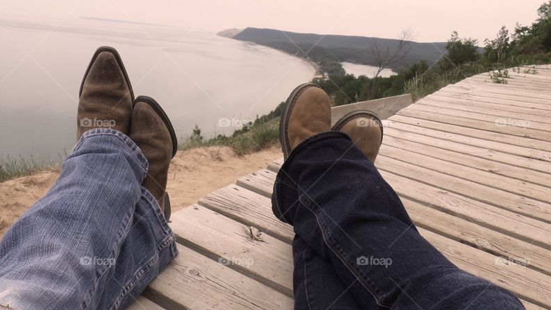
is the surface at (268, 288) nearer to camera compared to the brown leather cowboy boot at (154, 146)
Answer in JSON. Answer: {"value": true}
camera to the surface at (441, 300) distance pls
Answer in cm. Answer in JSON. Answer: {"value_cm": 55.9}
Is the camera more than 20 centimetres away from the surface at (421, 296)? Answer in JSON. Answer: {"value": true}
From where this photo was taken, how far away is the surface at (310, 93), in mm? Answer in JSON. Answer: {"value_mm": 1014}
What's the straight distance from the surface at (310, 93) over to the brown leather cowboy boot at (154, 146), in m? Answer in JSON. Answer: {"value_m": 0.367}
